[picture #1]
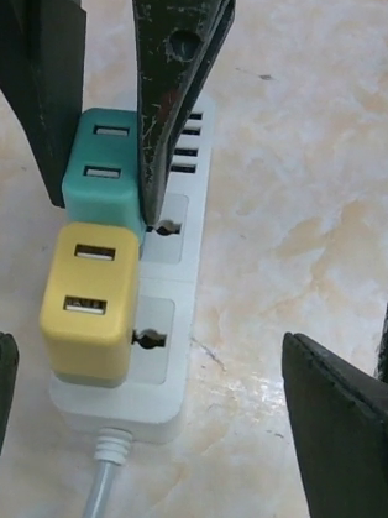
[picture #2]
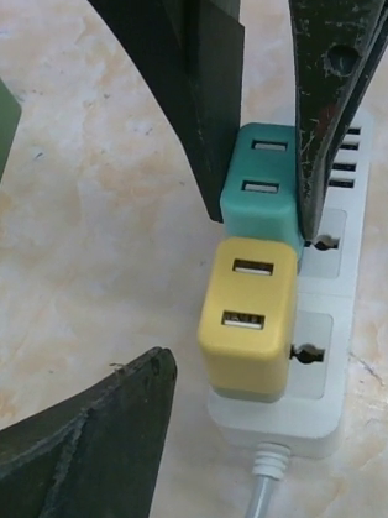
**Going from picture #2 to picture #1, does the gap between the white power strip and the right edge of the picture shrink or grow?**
Grow

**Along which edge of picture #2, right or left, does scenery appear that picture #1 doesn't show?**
Left

